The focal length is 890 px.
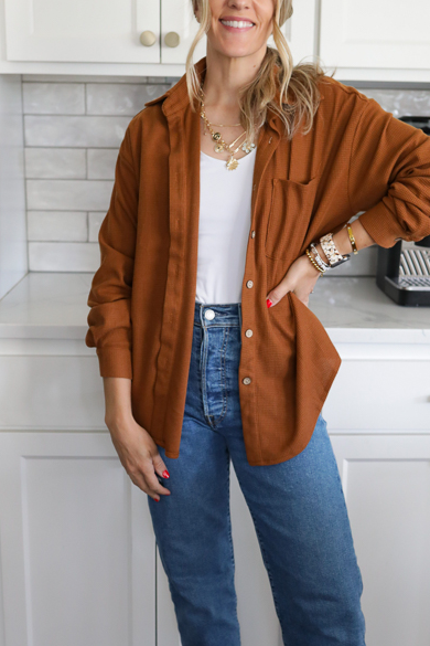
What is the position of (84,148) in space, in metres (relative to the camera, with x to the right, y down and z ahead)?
(-0.34, -0.45, 2.37)

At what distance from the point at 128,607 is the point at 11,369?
59 cm

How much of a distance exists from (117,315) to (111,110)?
3.26 feet

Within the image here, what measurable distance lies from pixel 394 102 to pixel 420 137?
966 mm

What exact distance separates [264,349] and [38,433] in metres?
0.65

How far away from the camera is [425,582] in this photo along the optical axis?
191 cm

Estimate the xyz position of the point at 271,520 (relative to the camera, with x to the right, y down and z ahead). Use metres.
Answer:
(0.10, 0.33, 1.48)

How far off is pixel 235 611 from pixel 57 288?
2.99 feet

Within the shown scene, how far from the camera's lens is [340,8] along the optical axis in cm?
200

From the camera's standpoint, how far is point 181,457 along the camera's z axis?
151cm

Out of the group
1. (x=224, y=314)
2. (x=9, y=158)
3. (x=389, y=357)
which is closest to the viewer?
(x=224, y=314)

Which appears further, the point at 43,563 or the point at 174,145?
the point at 43,563

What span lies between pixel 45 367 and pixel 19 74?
78 centimetres

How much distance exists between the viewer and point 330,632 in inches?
57.8

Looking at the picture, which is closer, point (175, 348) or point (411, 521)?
point (175, 348)

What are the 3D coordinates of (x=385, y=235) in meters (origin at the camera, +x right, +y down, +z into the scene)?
(0.28, -0.14, 1.46)

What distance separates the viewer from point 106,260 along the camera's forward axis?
1.56m

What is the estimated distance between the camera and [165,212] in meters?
1.49

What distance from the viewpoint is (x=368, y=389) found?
6.01 ft

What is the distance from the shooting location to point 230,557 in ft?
5.51

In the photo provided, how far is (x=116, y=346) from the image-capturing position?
4.96 feet

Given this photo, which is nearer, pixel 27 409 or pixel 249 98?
pixel 249 98

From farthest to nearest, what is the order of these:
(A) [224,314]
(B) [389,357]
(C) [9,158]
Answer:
(C) [9,158] → (B) [389,357] → (A) [224,314]
